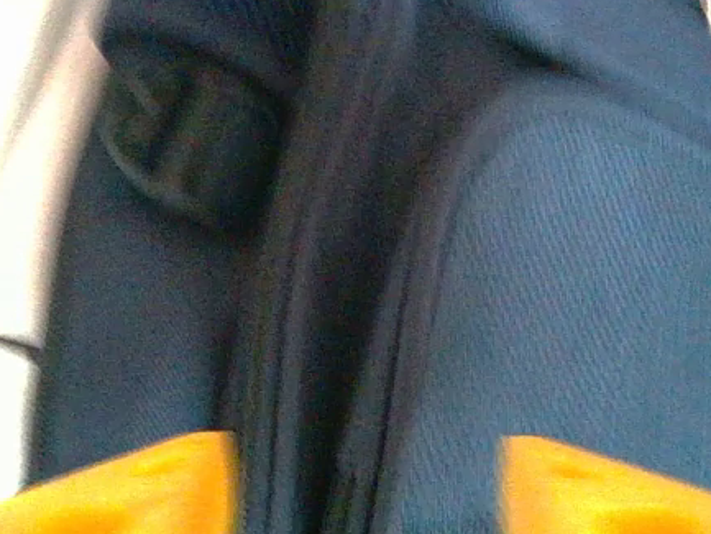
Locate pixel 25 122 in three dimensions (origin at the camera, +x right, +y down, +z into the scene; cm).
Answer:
(-8.3, -3.6, 16.1)

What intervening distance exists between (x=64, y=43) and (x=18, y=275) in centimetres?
6.1

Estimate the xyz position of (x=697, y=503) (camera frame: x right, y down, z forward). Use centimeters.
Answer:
(3.8, 2.6, 7.3)

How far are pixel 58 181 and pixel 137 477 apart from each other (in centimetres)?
11.0

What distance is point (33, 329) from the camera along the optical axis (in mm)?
161

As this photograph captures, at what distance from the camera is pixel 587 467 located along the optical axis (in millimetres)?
82

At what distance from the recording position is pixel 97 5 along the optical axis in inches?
6.72

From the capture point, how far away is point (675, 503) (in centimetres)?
7.3

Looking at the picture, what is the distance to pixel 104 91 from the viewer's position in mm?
166

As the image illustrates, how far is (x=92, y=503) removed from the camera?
0.073m

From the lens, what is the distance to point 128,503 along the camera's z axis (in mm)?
72

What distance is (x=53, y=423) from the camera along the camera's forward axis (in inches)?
6.28

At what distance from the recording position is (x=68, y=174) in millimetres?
166

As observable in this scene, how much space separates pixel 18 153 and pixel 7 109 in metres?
0.011

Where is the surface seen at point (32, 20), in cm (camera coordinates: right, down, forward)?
(-8.3, -6.3, 16.2)
